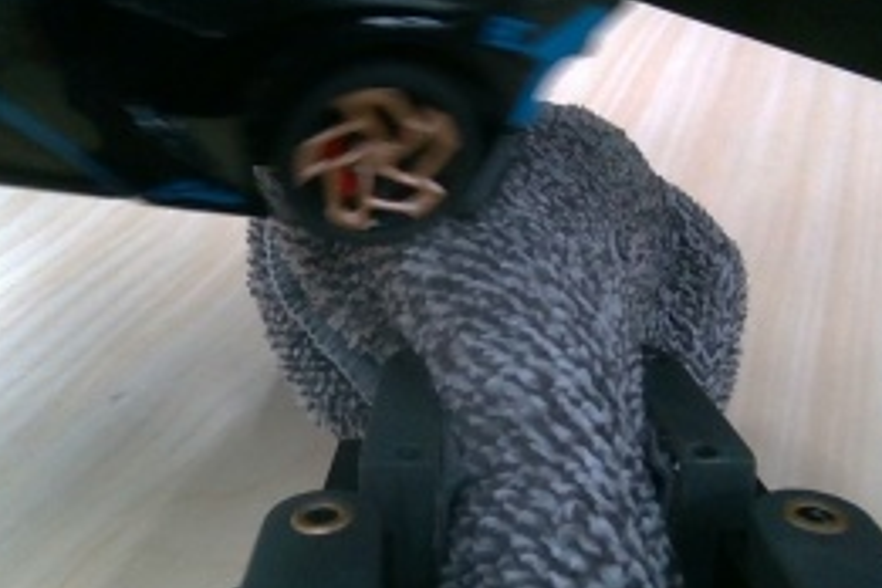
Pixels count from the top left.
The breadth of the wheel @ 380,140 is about 21 mm.
